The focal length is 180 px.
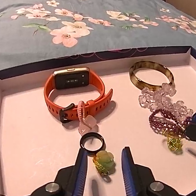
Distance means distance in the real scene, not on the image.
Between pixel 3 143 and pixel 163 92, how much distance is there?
180 millimetres

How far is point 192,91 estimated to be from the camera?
0.727 ft

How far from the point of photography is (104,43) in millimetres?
436

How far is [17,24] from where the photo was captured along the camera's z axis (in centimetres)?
44.9

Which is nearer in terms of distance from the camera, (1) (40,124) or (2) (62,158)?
(2) (62,158)

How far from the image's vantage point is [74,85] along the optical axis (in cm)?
20.7

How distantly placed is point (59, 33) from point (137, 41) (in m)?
0.206

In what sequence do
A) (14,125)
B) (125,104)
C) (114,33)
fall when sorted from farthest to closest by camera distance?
(114,33)
(125,104)
(14,125)

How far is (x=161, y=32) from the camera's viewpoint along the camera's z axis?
0.571m

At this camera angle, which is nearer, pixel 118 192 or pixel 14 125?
pixel 118 192

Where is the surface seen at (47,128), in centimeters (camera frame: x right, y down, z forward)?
(-4.9, 2.9, 16.8)

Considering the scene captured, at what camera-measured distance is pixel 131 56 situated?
237 millimetres

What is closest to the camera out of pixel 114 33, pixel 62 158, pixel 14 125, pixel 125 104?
pixel 62 158

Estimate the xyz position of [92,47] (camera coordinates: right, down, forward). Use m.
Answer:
(-0.014, -0.122, 0.417)

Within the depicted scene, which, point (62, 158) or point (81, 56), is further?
point (81, 56)

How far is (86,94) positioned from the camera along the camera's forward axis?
204mm

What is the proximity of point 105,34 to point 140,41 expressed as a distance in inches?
3.88

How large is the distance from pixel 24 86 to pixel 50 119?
6.3 centimetres

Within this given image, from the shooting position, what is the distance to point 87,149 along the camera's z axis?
0.154 metres

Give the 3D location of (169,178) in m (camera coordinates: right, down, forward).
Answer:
(0.061, 0.069, 0.135)

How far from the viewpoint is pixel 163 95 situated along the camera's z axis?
7.68 inches

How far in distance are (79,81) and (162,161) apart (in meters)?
0.124

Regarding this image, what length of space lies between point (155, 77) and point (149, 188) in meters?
0.186
